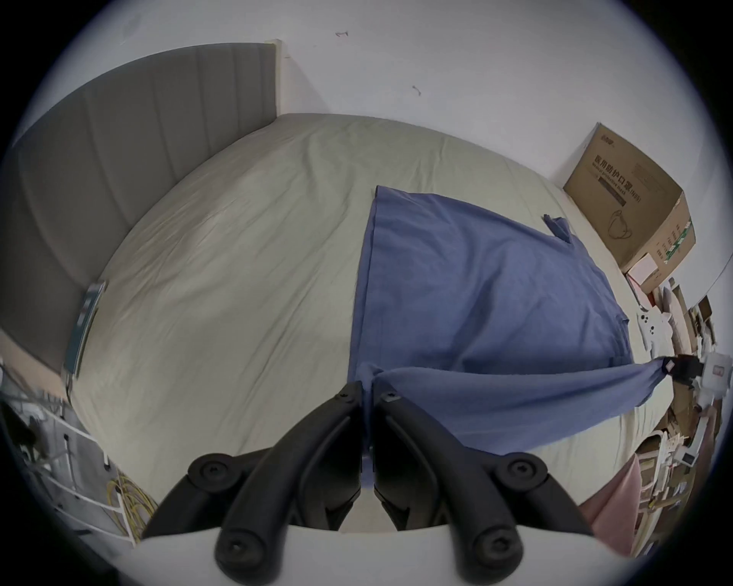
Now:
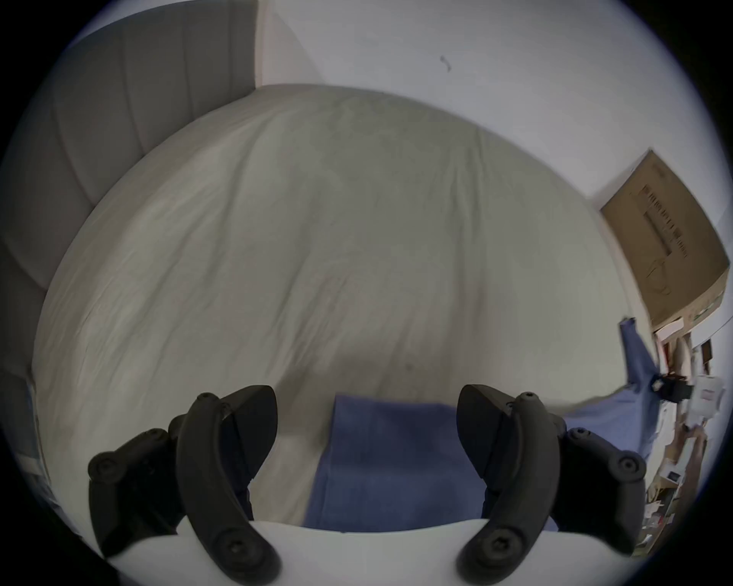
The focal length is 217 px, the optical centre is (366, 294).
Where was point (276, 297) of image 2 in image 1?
[346, 196]
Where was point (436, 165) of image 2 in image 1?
[410, 158]
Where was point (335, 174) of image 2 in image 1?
[358, 163]
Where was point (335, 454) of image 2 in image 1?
[377, 232]
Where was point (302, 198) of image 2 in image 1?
[346, 171]
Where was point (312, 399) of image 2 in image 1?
[366, 219]
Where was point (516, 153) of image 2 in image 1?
[474, 149]
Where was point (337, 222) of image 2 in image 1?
[364, 178]
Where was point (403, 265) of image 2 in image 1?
[395, 190]
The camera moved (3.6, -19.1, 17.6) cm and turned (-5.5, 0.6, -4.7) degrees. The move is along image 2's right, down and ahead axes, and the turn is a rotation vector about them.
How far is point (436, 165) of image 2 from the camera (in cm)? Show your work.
Match in image 1: (410, 158)
Lens distortion: too large to triangulate
Depth: about 25.8 cm
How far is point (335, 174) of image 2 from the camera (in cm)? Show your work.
Match in image 1: (358, 163)
Lens distortion: too large to triangulate
Depth: about 20.3 cm
